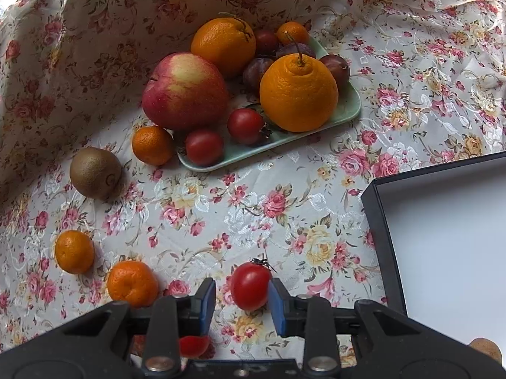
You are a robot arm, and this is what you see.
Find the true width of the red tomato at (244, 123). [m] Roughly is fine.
I'd say 0.03 metres.
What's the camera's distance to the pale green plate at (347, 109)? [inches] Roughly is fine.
About 10 inches.
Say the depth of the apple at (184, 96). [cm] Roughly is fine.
20 centimetres.
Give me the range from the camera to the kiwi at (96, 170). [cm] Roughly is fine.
Roughly 23 centimetres from the viewpoint.
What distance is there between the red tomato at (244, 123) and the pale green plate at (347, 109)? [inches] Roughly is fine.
Looks like 4 inches.
